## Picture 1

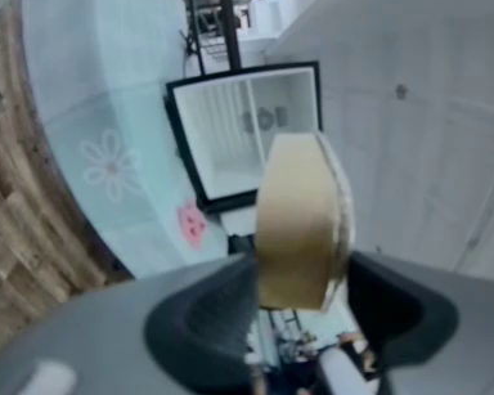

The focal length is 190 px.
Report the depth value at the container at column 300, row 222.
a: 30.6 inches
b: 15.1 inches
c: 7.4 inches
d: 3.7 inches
d
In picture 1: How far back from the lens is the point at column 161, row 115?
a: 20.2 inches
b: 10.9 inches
a
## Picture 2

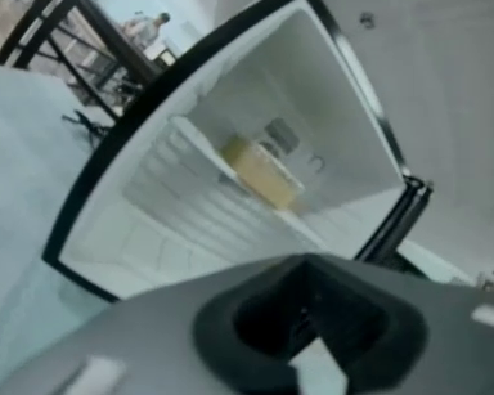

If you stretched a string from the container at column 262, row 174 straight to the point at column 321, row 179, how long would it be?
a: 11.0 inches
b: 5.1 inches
a
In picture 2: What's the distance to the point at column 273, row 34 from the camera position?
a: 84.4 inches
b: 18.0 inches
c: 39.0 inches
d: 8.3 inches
d
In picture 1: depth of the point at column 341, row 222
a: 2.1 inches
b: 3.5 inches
b
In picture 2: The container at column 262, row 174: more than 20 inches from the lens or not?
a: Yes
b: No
b
